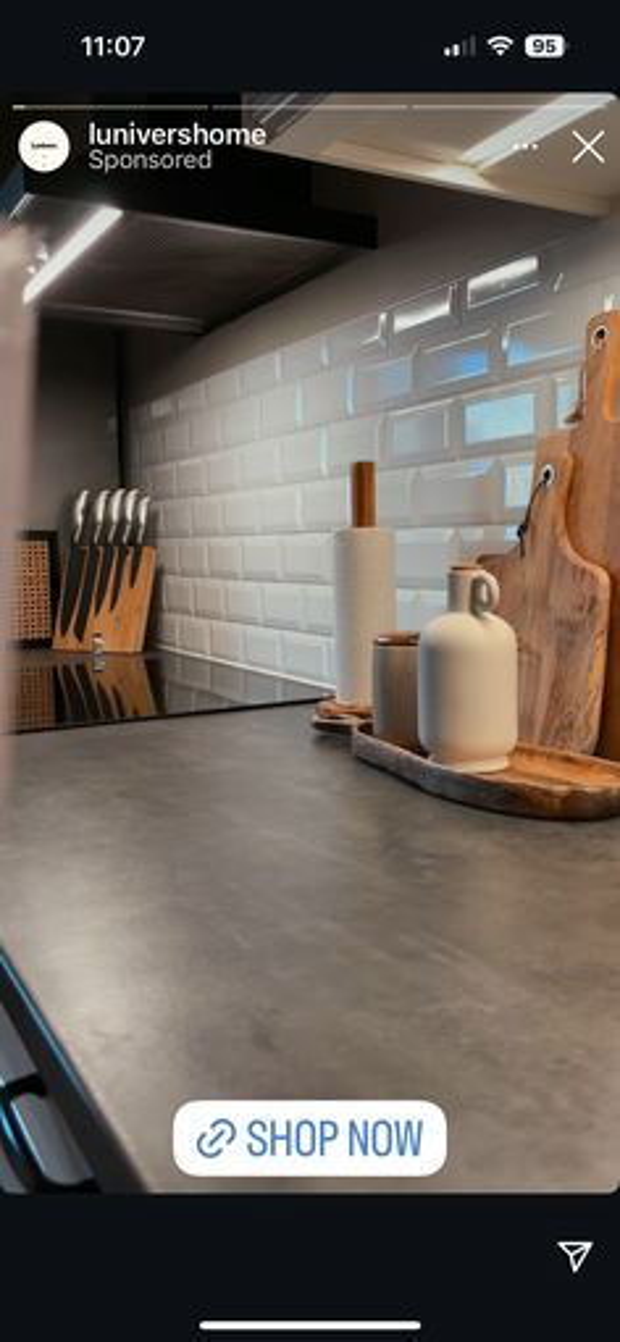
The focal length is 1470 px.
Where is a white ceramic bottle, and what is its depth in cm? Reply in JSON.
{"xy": [468, 678], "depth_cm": 149.8}
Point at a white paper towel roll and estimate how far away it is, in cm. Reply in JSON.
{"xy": [361, 605], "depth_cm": 186.3}
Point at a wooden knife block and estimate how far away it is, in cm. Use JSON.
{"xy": [116, 618], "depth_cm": 309.8}
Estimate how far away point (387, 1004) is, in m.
1.08
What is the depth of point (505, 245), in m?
1.86
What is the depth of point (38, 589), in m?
3.20
